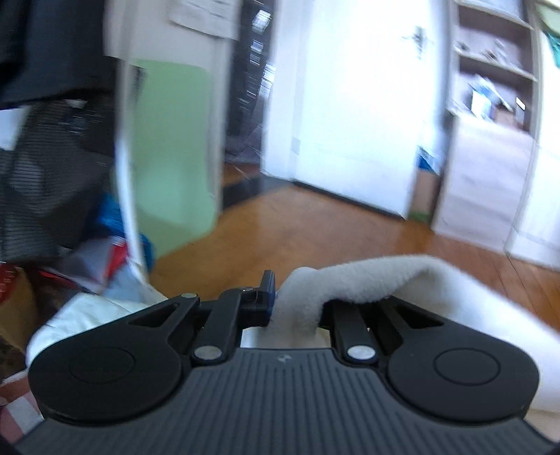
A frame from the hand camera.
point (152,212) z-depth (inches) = 26.1
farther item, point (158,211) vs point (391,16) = point (391,16)
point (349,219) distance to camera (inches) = 44.8
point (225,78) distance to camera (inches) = 31.1
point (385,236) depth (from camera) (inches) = 40.3
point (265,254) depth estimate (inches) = 32.3
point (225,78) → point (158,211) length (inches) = 20.2
